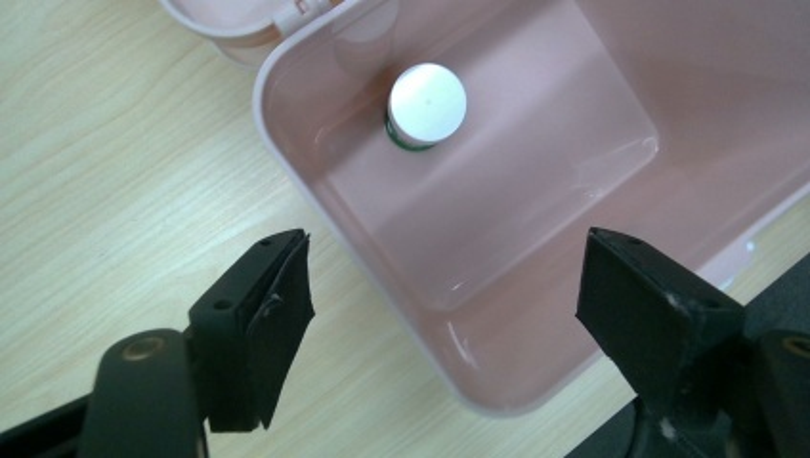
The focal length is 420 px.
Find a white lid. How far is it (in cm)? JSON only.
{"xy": [428, 96], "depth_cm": 21.5}
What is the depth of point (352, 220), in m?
0.266
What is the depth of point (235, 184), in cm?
25.9
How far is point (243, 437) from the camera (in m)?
0.269
